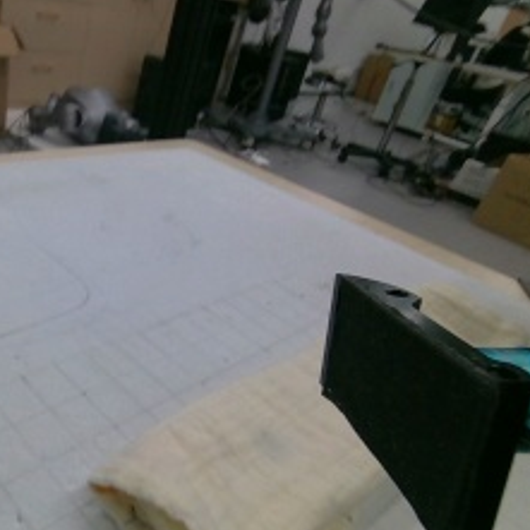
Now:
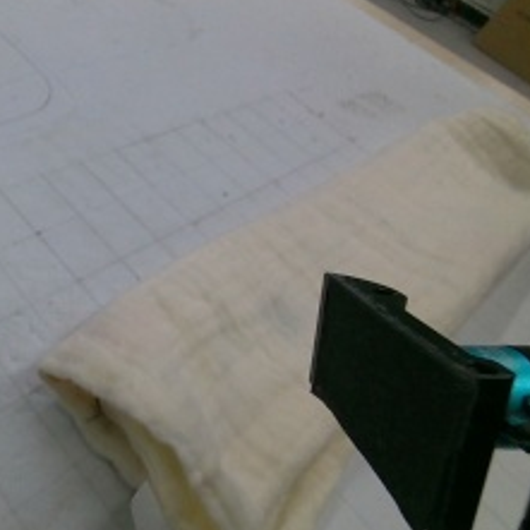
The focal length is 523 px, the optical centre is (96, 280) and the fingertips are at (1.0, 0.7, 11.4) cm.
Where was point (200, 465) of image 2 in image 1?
out of view
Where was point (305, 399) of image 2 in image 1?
[291, 502]
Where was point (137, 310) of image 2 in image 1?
[157, 439]
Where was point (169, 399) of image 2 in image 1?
[181, 491]
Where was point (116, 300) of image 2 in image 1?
[141, 434]
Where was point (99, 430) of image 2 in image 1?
out of view
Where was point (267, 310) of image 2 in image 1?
[258, 440]
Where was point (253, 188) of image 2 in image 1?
[247, 354]
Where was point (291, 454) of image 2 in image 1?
out of view
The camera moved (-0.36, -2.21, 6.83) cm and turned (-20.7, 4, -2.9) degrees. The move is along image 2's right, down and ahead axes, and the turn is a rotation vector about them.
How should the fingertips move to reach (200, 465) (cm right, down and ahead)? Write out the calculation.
Same point in image 1: out of view, so can't triangulate
Estimated depth ≈ 11.3 cm
Right of the camera = (x − centre x) × depth ÷ focal length = (200 − 96) × 11.3 ÷ 523 = 2.2 cm
Down from the camera = (y − centre y) × depth ÷ focal length = (465 − 280) × 11.3 ÷ 523 = 4.0 cm
Offset = (right, down, depth) − fingertips = (2.2, 4.0, 11.3) − (1.0, 0.7, 11.4) = (1.2, 3.3, -0.1) cm
Between the fingers? no
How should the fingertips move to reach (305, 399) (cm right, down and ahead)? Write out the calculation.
Same point in image 1: (291, 502)
Lens distortion: small
Corrected for the turn = (291, 502) rotated by (20.7, -4, 2.9) degrees = (231, 306)
Parallax in y = 306 − 399 = -93 px
Pixels from centre = 306 − 280 = 26 px
Depth = (focal length × move down − pixels from centre × move ahead) ÷ parallax = (523 × (-2.21) − 26 × 6.83) ÷ (-93) = (-1155.83 − 177.58) ÷ (-93) = -1333.41 ÷ (-93) = 14.3 cm
Right of the camera = (x − centre x) × depth ÷ focal length = (305 − 96) × 14.3 ÷ 523 = 5.7 cm
Down from the camera = (y − centre y) × depth ÷ focal length = (399 − 280) × 14.3 ÷ 523 = 3.3 cm
Offset = (right, down, depth) − fingertips = (5.7, 3.3, 14.3) − (1.0, 0.7, 11.4) = (4.7, 2.6, 2.9) cm
Between the fingers? no
